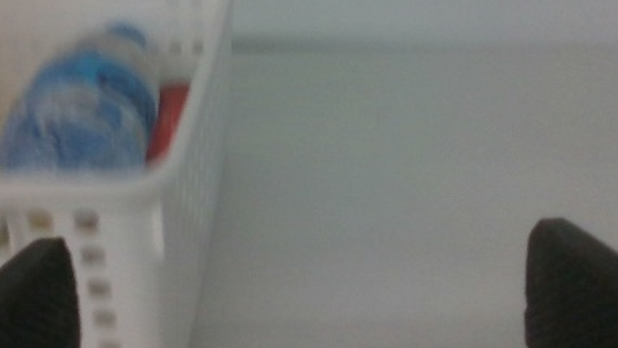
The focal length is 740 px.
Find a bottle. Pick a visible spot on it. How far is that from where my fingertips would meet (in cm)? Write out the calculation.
Where the fingertips would meet: at (310, 282), depth ≈ 11.9 cm
Bottle: at (80, 121), depth ≈ 35.0 cm
Forward = object depth - fingertip depth = 35.0 - 11.9 = 23.1 cm
Right of the fingertips ≈ -10.1 cm
Down from the fingertips ≈ -1.6 cm
Distance = sqrt(forward^2 + right^2 + down^2) = sqrt(23.1^2 + (-10.1)^2 + (-1.6)^2) = 25.3 cm
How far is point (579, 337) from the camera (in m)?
0.101
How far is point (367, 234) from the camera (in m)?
0.442
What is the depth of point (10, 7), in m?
0.486
